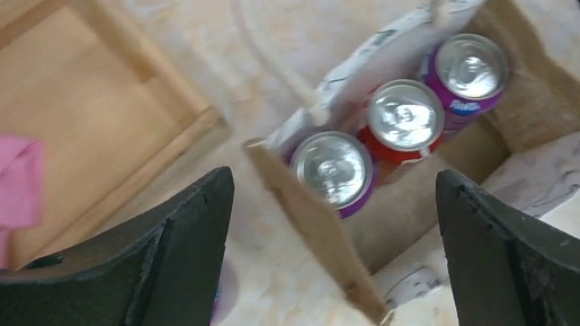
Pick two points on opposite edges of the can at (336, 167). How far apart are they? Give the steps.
Real size ≈ 5.9 cm
Edges: (305, 139), (369, 196)
Size in the image = √((369 − 305)² + (196 − 139)²) = 86 px
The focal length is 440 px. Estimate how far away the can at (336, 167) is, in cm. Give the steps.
Distance = focal length × real size ÷ size in the image = 440 × 5.9 ÷ 86 = 30.2 cm
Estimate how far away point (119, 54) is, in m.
0.37
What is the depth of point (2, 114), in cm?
40.9
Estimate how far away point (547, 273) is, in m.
0.07
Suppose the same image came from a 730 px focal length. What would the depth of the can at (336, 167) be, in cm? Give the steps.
Distance = focal length × real size ÷ size in the image = 730 × 5.9 ÷ 86 = 50.1 cm
